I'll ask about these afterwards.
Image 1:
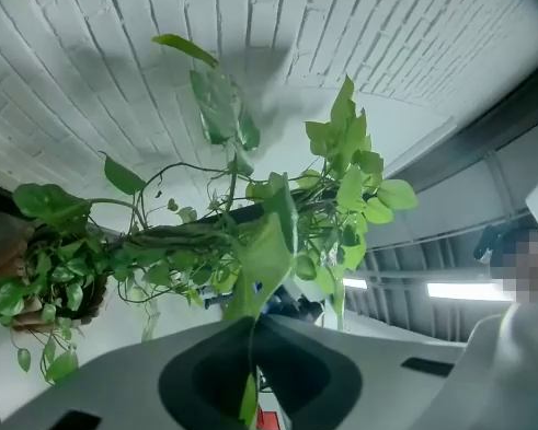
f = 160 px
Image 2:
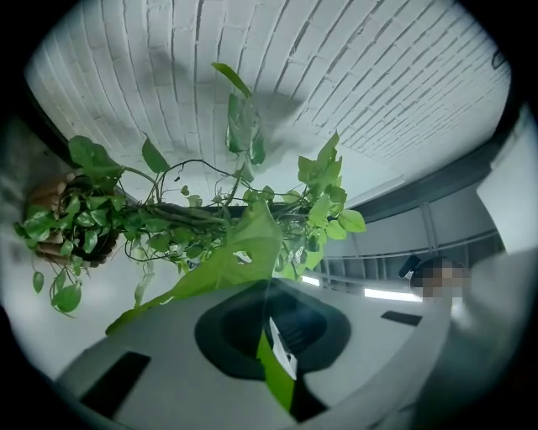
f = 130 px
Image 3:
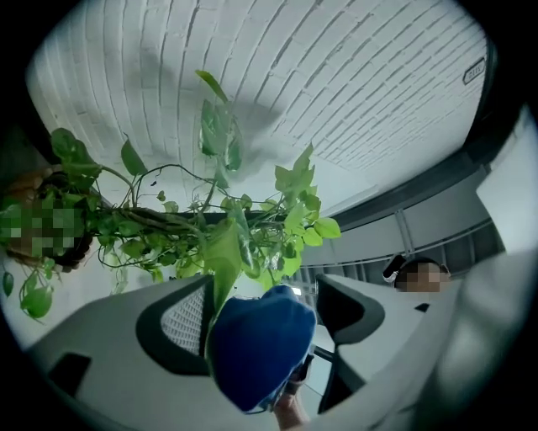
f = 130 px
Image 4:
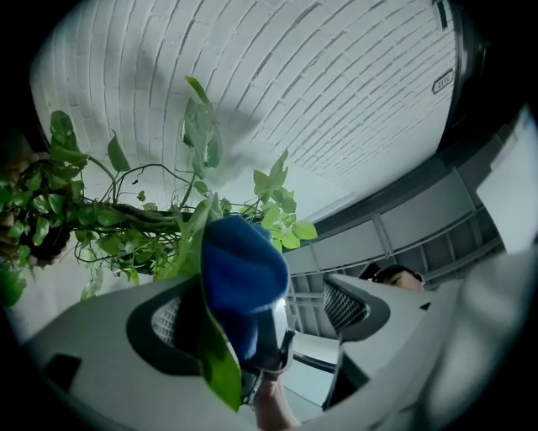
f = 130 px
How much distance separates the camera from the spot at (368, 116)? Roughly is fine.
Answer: ~51 centimeters
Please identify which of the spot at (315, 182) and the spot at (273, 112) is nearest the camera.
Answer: the spot at (273, 112)
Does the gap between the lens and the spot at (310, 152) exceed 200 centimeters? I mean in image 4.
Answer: no
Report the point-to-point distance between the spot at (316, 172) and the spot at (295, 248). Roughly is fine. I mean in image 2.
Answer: ~33 centimeters
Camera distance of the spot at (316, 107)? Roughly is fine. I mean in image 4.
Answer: ~47 centimeters
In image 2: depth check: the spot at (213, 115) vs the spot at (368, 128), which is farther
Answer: the spot at (368, 128)
